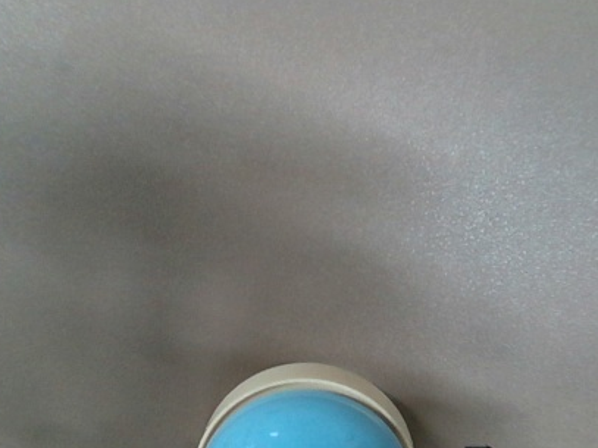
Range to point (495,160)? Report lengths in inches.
Approx. 5.9 in.

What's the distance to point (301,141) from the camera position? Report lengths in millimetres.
Approx. 154 mm.

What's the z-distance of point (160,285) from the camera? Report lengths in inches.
Approx. 6.3 in.

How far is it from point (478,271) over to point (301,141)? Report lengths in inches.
Approx. 2.3 in.

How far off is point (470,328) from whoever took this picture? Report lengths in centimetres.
Approx. 15.4 cm.

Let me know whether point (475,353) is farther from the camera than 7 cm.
Yes.

